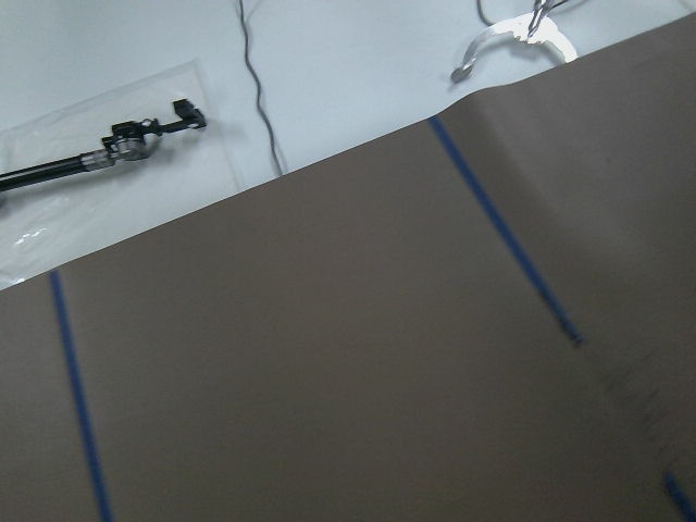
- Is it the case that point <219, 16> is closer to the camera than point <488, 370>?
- No.
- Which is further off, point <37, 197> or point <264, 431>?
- Point <37, 197>.
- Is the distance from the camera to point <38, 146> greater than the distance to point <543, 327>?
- Yes.
